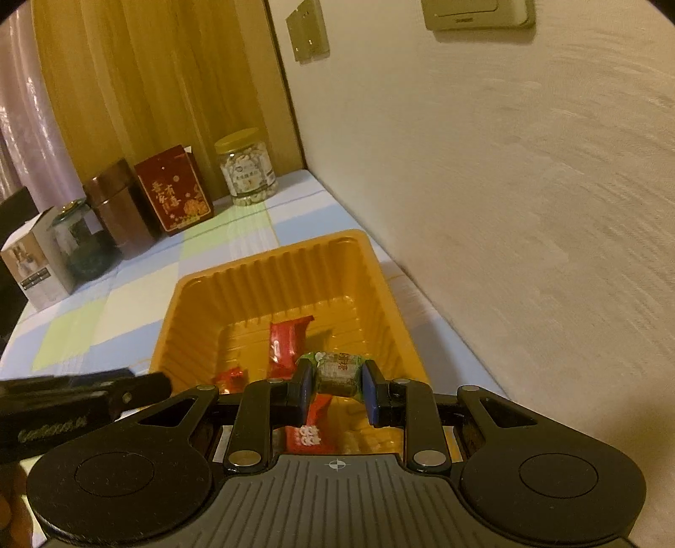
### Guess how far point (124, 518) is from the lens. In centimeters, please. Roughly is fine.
3 cm

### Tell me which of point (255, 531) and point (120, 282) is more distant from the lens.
point (120, 282)

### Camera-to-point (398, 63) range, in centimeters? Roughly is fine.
20 cm

